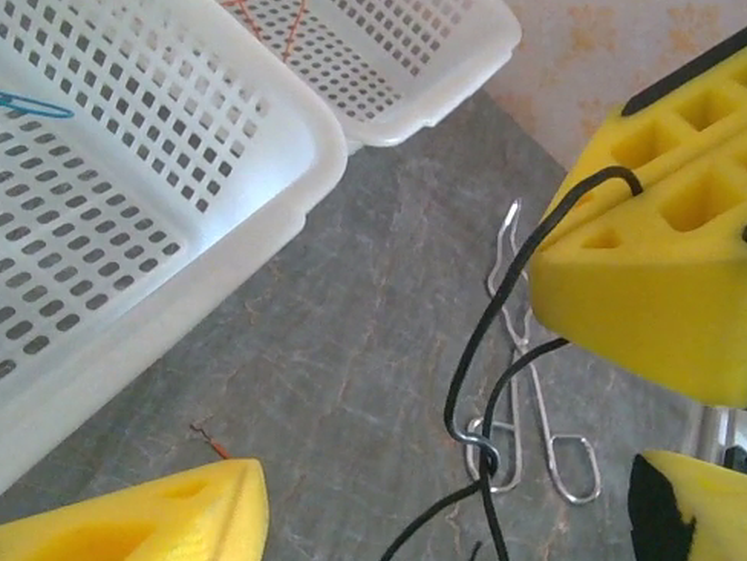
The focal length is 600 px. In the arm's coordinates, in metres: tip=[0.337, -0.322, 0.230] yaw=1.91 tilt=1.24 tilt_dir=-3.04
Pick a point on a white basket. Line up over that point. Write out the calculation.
White basket: at (112, 221)
Going straight down, the gripper lands: below the picture
Offset right in the picture ≈ -0.075 m
Offset up in the picture ≈ 0.181 m
Picture right, in the arm's axes = (cos(yaw), sin(yaw)) = (cos(1.91), sin(1.91)) = (-0.333, 0.943)
Picture up, in the arm's axes = (-sin(yaw), cos(yaw)) = (-0.943, -0.333)
Move = offset right * picture right + offset up * picture up = -0.075 * (-0.333, 0.943) + 0.181 * (-0.943, -0.333) = (-0.146, -0.131) m
Target = tip + move = (0.337, -0.322) + (-0.146, -0.131) = (0.191, -0.453) m
Length of the move = sqrt((-0.146)^2 + (-0.131)^2) = 0.196 m
Already lined up (within 0.02 m)? 0.196 >= 0.02, so no
